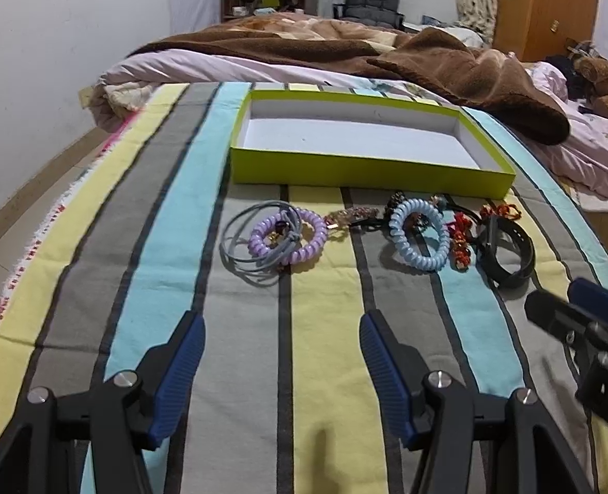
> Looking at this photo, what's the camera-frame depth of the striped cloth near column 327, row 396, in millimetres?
149mm.
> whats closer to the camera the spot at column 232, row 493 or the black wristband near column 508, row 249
The spot at column 232, row 493.
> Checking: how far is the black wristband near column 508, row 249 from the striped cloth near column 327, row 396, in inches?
7.8in.
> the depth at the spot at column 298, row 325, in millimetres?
177mm.
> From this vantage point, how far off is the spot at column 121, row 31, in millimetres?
1122mm.
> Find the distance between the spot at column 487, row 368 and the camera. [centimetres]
16.1cm.
